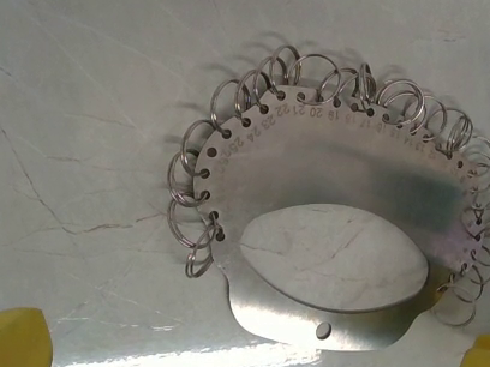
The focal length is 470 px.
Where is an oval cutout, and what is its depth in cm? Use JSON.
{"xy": [335, 257], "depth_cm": 22.7}
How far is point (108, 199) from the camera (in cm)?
17.9
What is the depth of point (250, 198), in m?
0.204
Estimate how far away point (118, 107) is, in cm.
17.7
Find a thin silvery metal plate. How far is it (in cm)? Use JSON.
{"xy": [298, 155], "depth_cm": 21.3}
